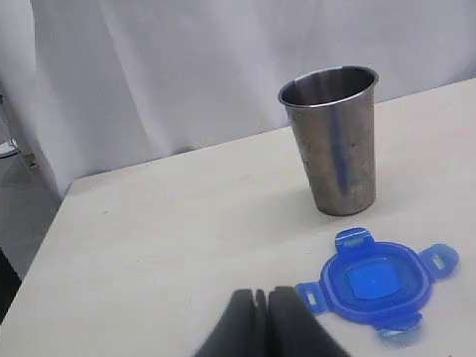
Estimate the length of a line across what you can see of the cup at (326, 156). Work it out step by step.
Physical size ≈ 13.6 cm
Edges: (326, 212), (328, 68)
Apparent size = √((328 − 326)² + (212 − 68)²) = 144 px
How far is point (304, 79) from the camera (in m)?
0.465
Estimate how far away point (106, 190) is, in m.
0.642
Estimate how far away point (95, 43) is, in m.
0.613
